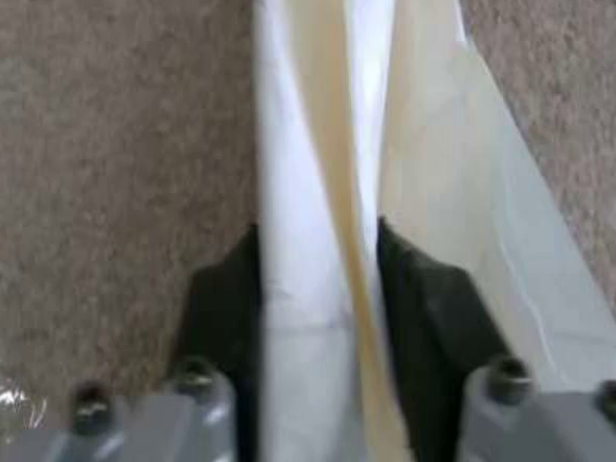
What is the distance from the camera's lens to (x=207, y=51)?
156mm

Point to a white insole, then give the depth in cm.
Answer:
(360, 152), 12.6 cm

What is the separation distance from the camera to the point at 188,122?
0.485 feet

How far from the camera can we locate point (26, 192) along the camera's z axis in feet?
0.428

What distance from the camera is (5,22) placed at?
14.2cm

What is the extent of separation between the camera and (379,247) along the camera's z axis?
0.120 metres

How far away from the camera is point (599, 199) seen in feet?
0.589

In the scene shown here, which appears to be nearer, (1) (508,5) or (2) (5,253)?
(2) (5,253)

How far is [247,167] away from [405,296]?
6.2 centimetres

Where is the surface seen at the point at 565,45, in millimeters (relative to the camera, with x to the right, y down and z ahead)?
(93, -50, 195)

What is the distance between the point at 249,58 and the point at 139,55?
3.2 cm

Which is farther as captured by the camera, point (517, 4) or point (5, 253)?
point (517, 4)

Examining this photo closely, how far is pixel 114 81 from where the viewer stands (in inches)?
5.73

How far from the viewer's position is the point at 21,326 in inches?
4.78

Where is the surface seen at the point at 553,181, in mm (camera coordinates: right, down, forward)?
(81, -12, 176)

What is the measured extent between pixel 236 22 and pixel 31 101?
6.2 centimetres

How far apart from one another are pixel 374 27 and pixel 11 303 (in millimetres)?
106

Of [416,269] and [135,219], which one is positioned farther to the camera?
[135,219]
